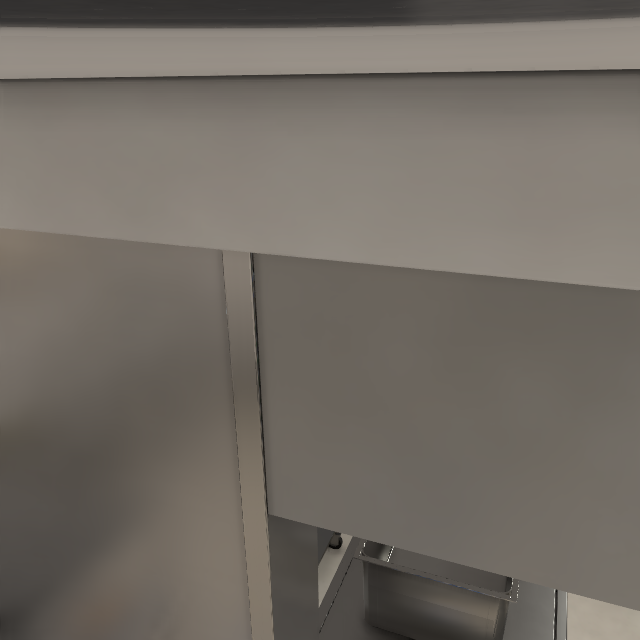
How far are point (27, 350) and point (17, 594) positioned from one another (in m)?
0.486

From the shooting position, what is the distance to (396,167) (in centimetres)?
43.4

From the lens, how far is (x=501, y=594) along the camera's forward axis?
44.77 inches

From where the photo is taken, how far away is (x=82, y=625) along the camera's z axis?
0.943 metres

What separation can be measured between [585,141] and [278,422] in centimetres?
41.1

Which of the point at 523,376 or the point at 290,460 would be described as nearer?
the point at 523,376

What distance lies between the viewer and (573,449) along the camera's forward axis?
0.537 m

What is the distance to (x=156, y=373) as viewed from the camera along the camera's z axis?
2.265ft

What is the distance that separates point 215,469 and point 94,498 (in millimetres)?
221

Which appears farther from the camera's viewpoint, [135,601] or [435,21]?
[435,21]

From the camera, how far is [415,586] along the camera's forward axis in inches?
47.75

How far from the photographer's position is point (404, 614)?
1.255 meters

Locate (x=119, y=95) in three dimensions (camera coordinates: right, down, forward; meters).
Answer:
(-0.167, -0.187, 0.497)

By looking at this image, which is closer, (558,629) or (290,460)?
(290,460)

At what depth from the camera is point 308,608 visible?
902mm

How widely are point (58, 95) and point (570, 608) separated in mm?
3334

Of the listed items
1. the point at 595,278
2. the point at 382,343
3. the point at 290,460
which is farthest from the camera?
the point at 290,460

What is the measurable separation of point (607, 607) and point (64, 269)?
3272 millimetres

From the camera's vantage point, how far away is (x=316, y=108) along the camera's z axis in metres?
0.440

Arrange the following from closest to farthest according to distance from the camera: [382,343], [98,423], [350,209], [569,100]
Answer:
[569,100] → [350,209] → [382,343] → [98,423]

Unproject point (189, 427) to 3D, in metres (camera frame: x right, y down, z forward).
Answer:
(-0.153, 0.126, 0.702)

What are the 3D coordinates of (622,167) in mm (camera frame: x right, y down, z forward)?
(193, -98, 382)

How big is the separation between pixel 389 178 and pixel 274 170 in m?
0.093
